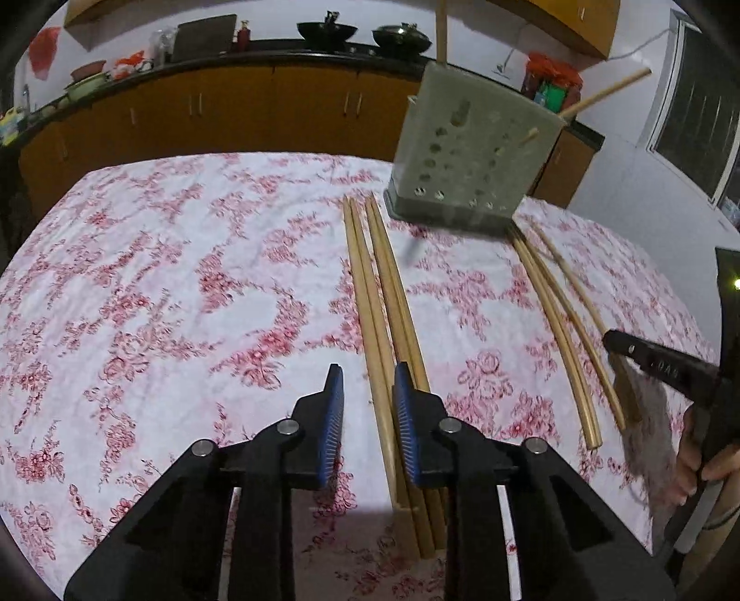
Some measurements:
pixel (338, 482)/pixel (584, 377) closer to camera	pixel (338, 482)
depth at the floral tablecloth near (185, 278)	16.2 centimeters
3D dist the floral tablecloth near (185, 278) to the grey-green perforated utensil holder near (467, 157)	23.3 centimeters
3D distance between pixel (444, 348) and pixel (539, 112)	20.6 centimeters
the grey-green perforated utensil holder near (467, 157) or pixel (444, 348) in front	pixel (444, 348)
